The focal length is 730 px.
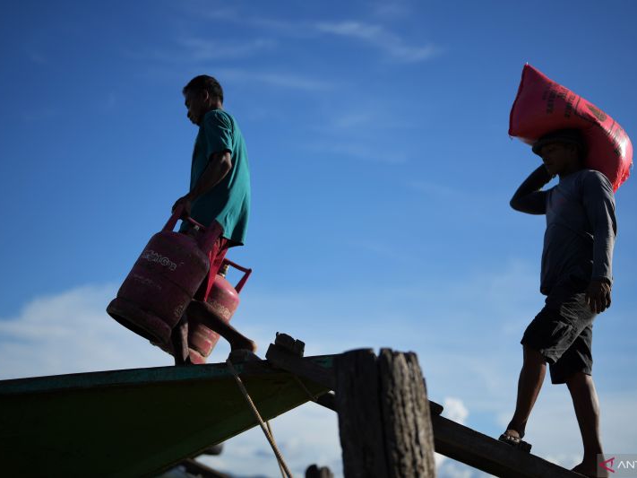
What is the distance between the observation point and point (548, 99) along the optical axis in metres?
4.26

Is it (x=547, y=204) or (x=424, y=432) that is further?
(x=547, y=204)

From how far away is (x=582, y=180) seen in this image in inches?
152

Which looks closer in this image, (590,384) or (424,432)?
(424,432)

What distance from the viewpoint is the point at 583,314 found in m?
3.63

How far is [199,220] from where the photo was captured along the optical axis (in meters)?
4.47

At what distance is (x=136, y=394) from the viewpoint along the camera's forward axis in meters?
3.81

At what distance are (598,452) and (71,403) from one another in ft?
8.69

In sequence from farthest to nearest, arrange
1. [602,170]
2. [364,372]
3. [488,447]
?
[602,170]
[488,447]
[364,372]

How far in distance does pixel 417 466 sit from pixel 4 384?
237cm

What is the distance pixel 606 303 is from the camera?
3.55 m

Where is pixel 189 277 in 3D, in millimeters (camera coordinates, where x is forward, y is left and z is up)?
(4192, 736, -220)

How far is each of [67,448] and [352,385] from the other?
2124mm

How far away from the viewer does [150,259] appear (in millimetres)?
4174

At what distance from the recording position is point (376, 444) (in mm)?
2543

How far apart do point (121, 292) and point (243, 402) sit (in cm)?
96

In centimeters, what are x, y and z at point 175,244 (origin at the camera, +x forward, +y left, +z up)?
(420, 82, -3)

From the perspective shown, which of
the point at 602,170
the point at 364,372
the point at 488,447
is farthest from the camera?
the point at 602,170

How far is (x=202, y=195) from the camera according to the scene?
14.6 feet

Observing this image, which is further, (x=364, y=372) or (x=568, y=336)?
(x=568, y=336)

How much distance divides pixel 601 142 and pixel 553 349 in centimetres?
129

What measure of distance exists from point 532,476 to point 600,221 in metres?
1.30

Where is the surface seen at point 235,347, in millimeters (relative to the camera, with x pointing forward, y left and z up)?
(4273, 485, -631)
